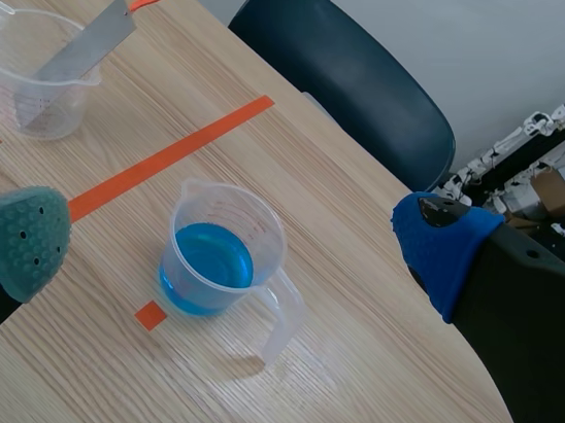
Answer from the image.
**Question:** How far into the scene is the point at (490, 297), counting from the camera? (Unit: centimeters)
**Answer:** 8.6 cm.

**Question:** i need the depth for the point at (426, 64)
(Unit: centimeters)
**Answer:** 138.6 cm.

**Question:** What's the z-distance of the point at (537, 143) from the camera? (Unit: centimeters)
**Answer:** 159.9 cm.

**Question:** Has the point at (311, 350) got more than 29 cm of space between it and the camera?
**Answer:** Yes.

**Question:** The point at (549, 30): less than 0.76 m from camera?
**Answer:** No.

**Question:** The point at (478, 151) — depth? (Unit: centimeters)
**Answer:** 173.8 cm.

